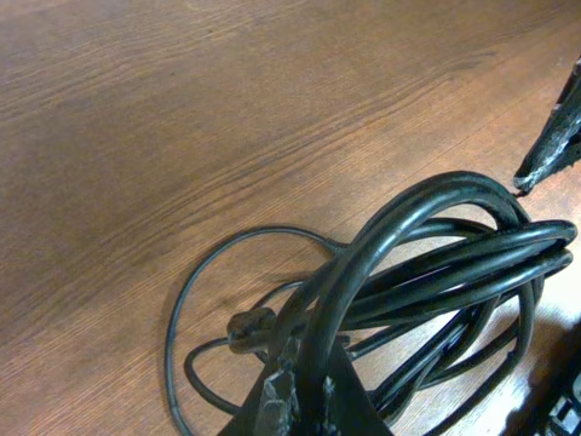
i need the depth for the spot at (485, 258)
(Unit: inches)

about 4.3 inches

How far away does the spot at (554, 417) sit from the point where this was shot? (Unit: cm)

about 33.7 centimetres

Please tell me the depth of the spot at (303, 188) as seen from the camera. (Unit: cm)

about 38.9 centimetres

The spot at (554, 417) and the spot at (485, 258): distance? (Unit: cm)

about 33.8 centimetres

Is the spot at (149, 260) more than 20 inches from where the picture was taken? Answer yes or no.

no

